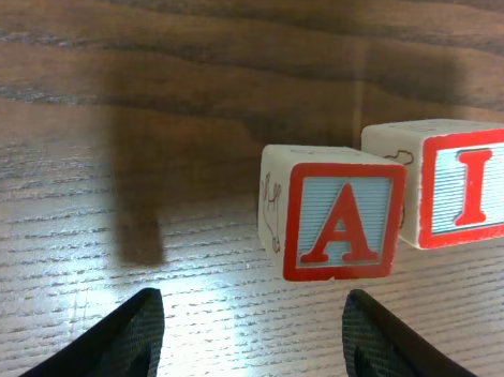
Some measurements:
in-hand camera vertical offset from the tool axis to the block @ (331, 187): up by 4 cm
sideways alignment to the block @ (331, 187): right by 2 cm
